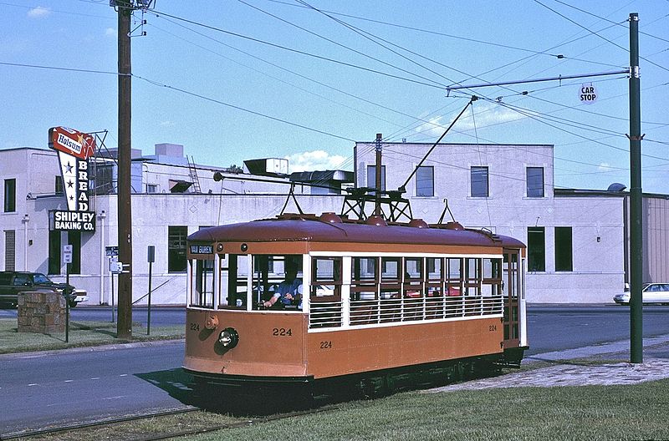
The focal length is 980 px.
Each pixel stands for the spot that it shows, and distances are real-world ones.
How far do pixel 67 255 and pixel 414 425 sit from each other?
17.5 meters

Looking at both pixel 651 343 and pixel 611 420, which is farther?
pixel 651 343

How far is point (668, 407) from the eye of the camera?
11.5 m

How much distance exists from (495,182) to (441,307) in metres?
39.7

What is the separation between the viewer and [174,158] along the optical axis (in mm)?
65000

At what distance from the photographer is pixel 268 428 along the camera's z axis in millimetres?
11539

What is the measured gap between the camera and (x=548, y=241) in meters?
55.2

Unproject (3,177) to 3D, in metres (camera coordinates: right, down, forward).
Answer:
(-18.60, -2.42, 54.84)

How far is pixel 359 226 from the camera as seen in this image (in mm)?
14766

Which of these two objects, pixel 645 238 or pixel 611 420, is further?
pixel 645 238

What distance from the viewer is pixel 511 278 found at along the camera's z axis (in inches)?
731

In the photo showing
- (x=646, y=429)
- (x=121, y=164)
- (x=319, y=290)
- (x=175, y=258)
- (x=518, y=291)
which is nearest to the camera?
(x=646, y=429)

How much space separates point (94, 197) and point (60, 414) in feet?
129

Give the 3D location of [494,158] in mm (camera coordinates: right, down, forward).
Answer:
(9056, -3523, 55156)

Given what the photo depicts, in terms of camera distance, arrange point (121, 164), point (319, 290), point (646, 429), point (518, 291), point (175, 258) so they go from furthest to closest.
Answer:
point (175, 258), point (121, 164), point (518, 291), point (319, 290), point (646, 429)

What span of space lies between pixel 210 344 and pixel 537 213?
4346 cm

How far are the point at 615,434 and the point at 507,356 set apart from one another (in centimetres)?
921

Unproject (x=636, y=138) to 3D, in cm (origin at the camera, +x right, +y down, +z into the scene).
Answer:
(580, -158, 1872)

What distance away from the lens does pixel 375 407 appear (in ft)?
43.1

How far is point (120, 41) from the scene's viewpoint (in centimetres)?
2653

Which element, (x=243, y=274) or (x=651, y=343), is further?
(x=651, y=343)

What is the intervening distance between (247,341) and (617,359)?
1038 cm

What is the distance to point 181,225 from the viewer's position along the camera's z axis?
170 feet
